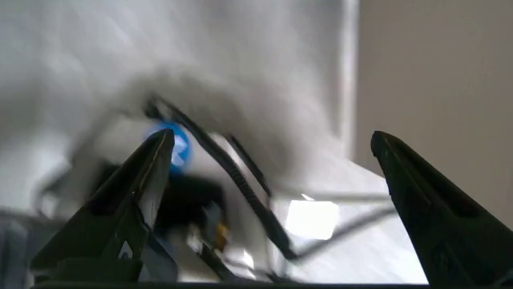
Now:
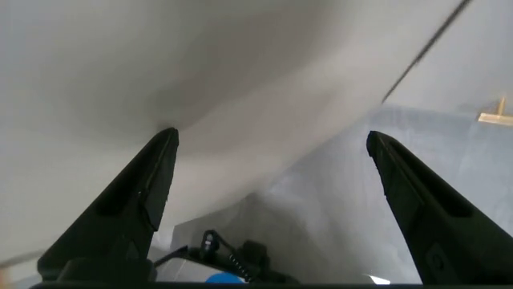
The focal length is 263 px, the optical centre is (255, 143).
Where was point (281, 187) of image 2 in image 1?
[264, 83]
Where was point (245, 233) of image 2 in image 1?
[231, 128]
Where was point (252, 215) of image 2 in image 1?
[237, 111]
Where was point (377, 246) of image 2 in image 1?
[347, 129]
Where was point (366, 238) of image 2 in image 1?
[339, 124]
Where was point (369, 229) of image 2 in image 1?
[342, 115]
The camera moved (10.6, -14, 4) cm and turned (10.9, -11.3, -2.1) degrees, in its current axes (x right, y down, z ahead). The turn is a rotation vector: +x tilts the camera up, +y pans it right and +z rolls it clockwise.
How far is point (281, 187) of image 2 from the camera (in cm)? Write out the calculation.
In image 1: (264, 83)
Lens distortion: small
Without the rotation = (264, 83) rotated by (-10.9, 11.3, 2.1) degrees = (318, 135)
Shift in y = 135 - 187 = -52 px
Pixels from centre = 135 - 143 = -8 px
Depth = (focal length × move down - pixels from centre × move ahead) / shift = (263 × (-14) - (-8) × 4) / (-52) = (-3682 - (-32)) / (-52) = -3650 / (-52) = 70.2 cm
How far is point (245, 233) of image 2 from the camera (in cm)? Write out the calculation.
In image 1: (231, 128)
Lens distortion: small
Without the rotation = (231, 128) rotated by (-10.9, 11.3, 2.1) degrees = (283, 179)
Shift in y = 179 - 233 = -54 px
Pixels from centre = 179 - 143 = 36 px
Depth = (focal length × move down - pixels from centre × move ahead) / shift = (263 × (-14) - 36 × 4) / (-54) = (-3682 - 144) / (-54) = -3826 / (-54) = 70.9 cm
